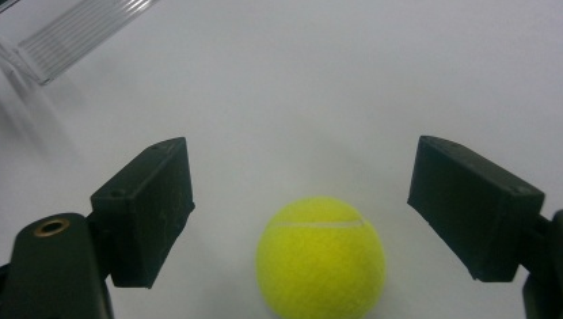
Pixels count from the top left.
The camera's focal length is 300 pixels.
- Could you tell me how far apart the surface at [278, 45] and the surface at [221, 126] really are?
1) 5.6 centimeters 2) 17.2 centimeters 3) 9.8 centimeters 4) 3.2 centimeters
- 3
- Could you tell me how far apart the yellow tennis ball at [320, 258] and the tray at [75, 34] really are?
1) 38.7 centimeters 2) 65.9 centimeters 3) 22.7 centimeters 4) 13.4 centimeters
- 1
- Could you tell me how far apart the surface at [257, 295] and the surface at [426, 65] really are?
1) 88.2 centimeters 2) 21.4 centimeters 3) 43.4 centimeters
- 2
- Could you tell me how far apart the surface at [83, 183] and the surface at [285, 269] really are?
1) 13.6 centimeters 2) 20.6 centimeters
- 2
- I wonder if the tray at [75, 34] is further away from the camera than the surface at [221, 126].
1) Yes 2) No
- 1
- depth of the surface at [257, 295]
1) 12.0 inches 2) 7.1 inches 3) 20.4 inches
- 2
